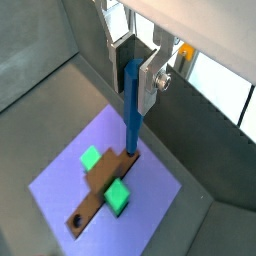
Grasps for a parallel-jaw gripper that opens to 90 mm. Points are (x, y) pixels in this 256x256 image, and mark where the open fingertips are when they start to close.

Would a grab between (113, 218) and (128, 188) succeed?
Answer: Yes

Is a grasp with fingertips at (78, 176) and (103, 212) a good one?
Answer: Yes

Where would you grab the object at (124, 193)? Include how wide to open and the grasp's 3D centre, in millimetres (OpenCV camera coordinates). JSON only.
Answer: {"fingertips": [[82, 177], [102, 207]], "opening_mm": 54, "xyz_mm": [-58, 85, 274]}

